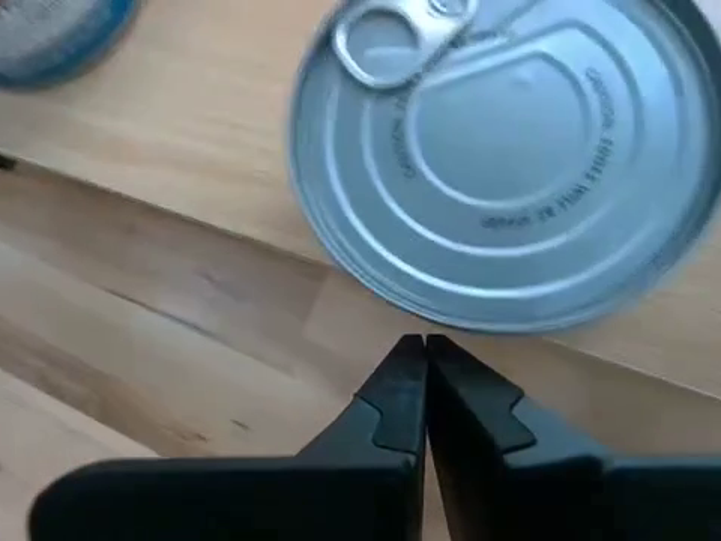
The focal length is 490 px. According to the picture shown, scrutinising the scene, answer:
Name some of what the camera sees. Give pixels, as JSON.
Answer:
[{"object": "silver-lidded tin", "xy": [517, 151]}]

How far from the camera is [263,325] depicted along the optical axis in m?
0.177

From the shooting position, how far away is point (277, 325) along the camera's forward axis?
0.176 m

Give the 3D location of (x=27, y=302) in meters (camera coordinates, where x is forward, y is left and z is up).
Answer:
(0.198, 0.132, -0.013)

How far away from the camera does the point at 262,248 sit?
0.183 m

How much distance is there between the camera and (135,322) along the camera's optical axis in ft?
0.613

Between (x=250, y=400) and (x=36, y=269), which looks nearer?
(x=250, y=400)

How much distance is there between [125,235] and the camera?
7.70 inches

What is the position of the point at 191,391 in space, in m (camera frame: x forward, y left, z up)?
(0.177, 0.060, -0.043)

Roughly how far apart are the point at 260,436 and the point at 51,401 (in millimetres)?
84

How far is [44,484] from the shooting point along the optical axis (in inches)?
7.13

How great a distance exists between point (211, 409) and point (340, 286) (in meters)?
0.063

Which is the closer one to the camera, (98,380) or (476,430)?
(476,430)

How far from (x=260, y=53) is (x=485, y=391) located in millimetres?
124

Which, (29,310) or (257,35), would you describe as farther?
(29,310)

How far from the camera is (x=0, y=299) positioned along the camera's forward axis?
0.659 feet

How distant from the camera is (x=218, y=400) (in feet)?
0.572
